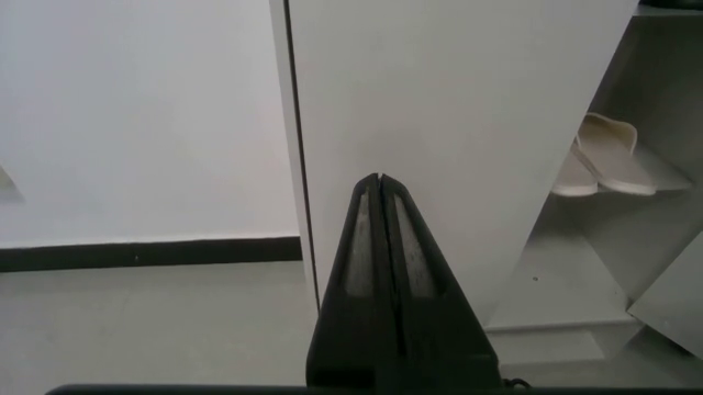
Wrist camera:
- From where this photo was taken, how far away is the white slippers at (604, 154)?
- 0.499 metres.
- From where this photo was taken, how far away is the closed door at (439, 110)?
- 0.300 metres.
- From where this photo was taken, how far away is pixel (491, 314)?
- 0.530 metres.
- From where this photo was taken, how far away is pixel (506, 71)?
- 0.284 metres.
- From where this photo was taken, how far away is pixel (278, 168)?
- 0.680 metres.
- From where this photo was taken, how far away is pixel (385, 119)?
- 0.300 metres.
